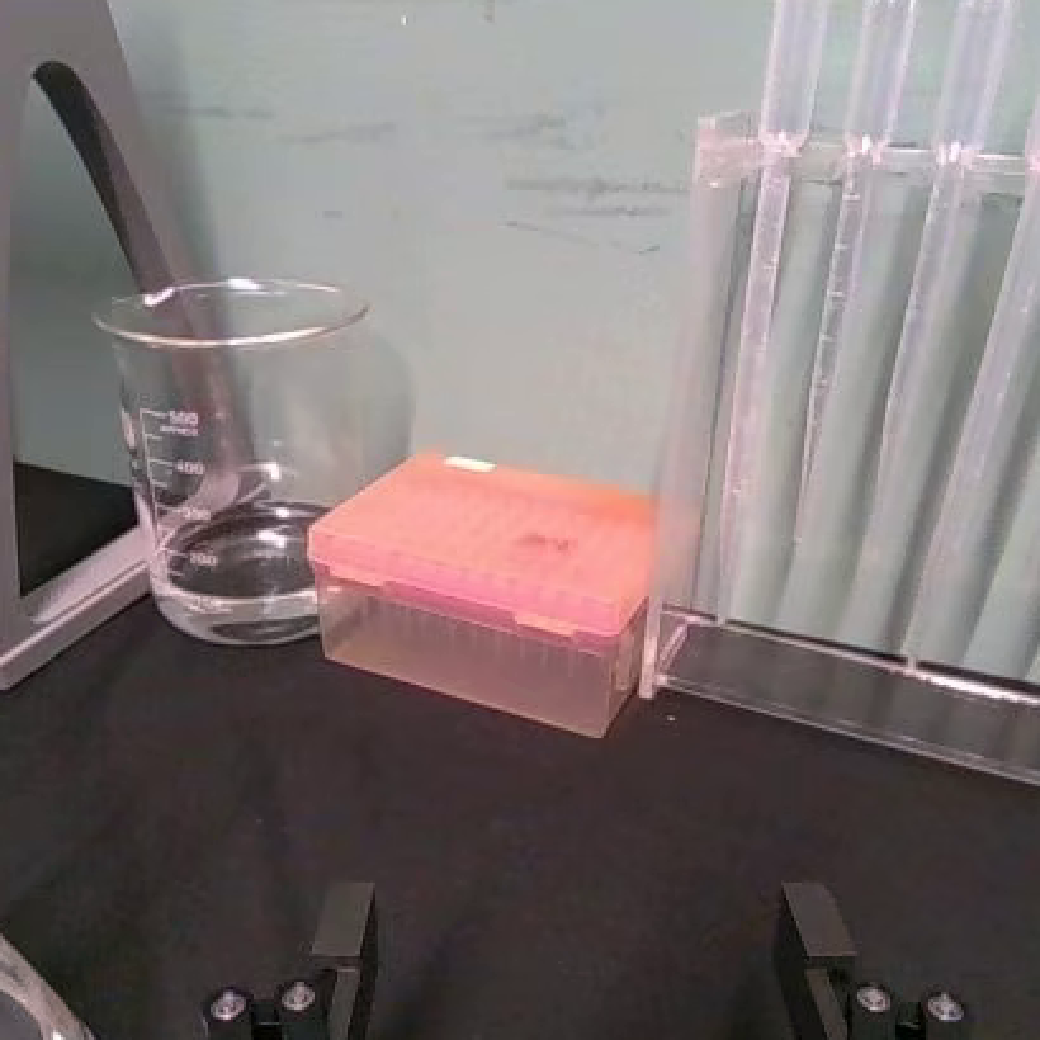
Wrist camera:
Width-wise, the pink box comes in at 118 mm.
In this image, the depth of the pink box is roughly 329 mm.
